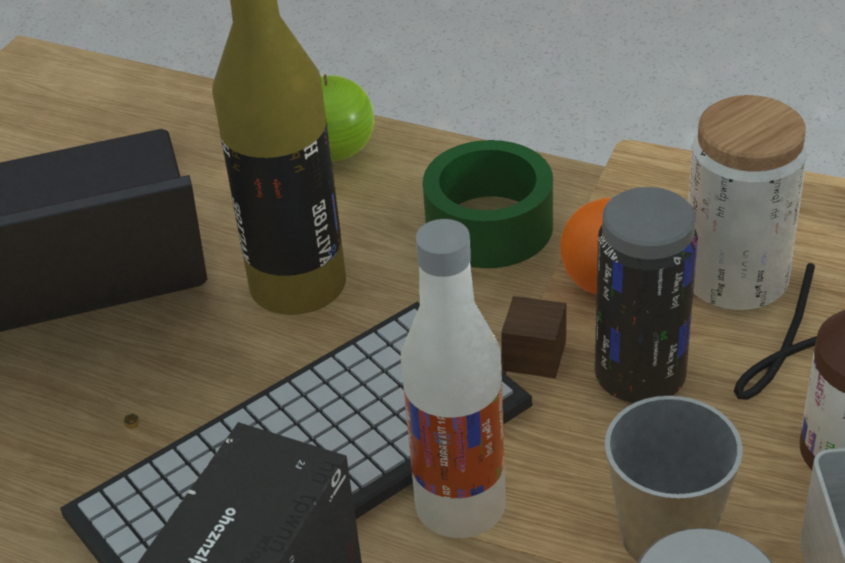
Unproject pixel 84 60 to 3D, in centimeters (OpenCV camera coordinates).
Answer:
(-32.1, -21.0, 140.8)

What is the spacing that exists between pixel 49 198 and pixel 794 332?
61.0cm

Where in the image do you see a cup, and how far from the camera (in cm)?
(670, 463), 94.9 cm

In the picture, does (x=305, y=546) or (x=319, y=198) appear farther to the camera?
(x=319, y=198)

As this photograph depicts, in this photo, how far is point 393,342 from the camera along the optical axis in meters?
1.08

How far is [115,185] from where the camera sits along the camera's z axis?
124.1cm

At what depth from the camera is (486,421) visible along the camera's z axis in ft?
2.94

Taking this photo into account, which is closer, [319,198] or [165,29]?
[319,198]

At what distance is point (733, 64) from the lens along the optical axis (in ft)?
7.97

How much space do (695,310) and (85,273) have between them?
44.8 cm

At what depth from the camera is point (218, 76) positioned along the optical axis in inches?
39.96

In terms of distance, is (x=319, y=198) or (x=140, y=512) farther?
(x=319, y=198)

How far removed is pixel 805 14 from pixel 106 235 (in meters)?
1.79

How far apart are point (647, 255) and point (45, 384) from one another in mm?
453

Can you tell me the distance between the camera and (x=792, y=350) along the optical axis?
41.68 inches

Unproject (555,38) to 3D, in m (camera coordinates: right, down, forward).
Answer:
(0.226, -0.413, 2.518)

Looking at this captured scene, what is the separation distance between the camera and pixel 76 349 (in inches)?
43.83

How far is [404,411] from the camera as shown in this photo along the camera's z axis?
3.352 feet
